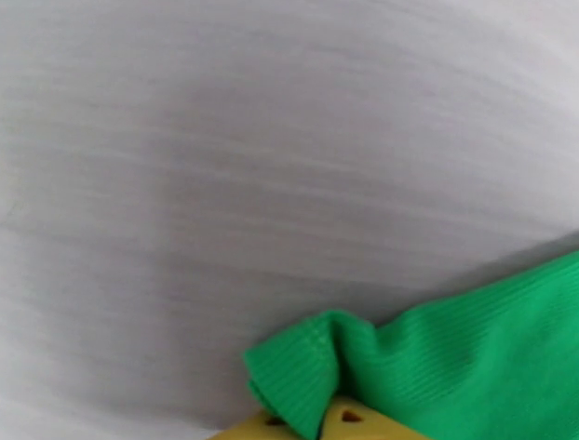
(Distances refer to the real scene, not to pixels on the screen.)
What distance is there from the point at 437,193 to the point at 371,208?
0.56 inches

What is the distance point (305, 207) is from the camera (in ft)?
0.239

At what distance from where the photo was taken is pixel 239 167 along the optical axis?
6.9 centimetres

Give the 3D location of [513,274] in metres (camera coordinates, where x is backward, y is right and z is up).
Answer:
(-0.083, 0.055, -0.013)

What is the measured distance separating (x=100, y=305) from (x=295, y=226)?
4.5cm

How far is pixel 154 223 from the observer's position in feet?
0.231

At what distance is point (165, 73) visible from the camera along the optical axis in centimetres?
6.3

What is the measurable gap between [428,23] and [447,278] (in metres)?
0.054

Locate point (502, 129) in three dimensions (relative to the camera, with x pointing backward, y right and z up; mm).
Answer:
(-72, 45, 19)

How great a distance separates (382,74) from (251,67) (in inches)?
0.93

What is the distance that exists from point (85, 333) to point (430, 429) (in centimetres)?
9.2

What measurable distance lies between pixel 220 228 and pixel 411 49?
0.049 meters

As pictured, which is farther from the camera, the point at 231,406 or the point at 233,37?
the point at 231,406

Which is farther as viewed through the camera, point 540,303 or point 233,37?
point 540,303

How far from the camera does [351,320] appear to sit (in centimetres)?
7.9

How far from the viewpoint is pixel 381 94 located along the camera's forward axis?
0.068 m

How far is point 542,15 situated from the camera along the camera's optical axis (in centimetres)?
6.5

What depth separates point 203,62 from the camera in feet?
0.207

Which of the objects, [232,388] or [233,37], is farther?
[232,388]

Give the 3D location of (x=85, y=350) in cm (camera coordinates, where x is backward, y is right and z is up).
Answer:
(-7.7, -4.7, -3.0)

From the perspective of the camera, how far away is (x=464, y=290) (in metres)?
0.083
